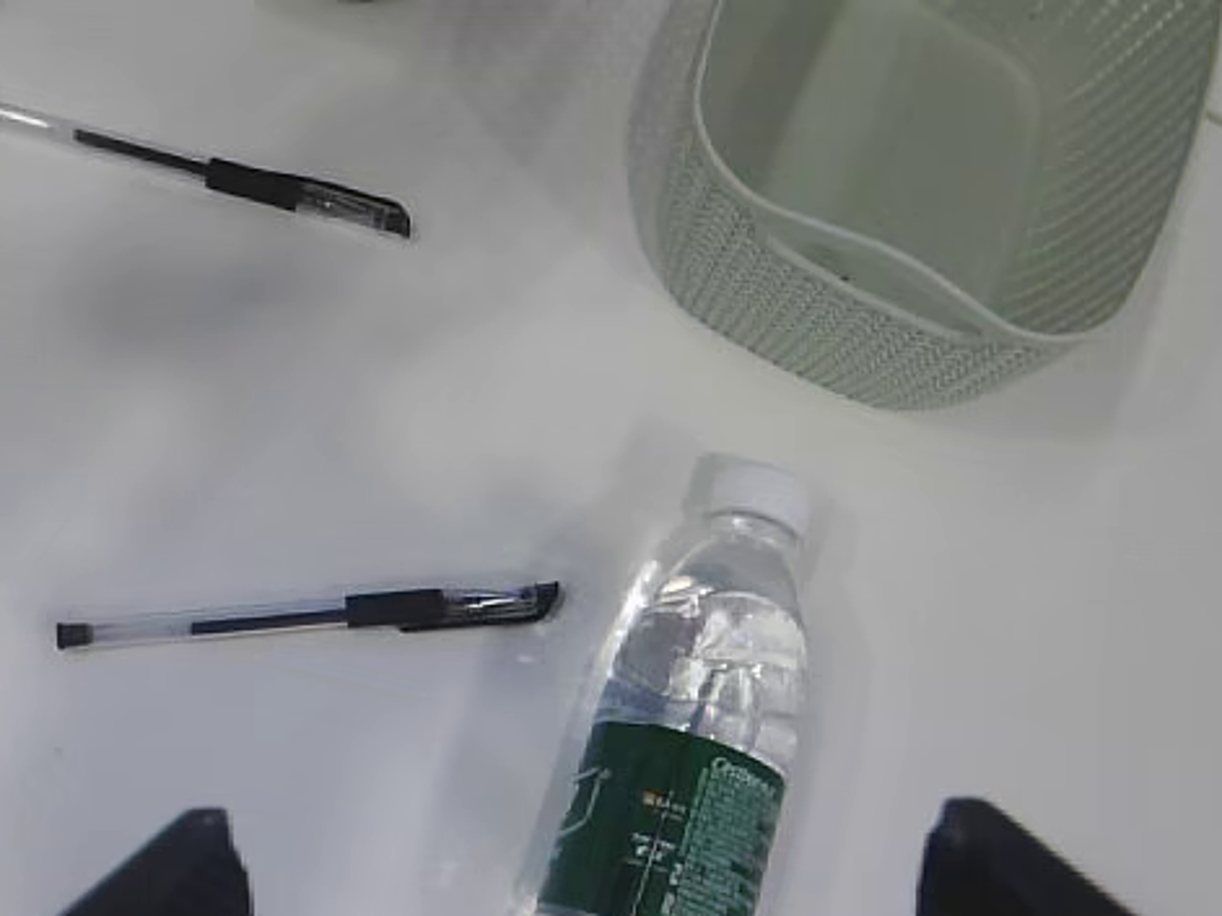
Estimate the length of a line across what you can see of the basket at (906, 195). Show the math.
Physical size ≈ 17.9 cm
Edges: (636, 204), (1171, 204)
Size in pixels = 1171 - 636 = 535 px
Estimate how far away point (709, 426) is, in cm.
44.7
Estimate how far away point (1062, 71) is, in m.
0.51
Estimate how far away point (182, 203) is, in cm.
42.7
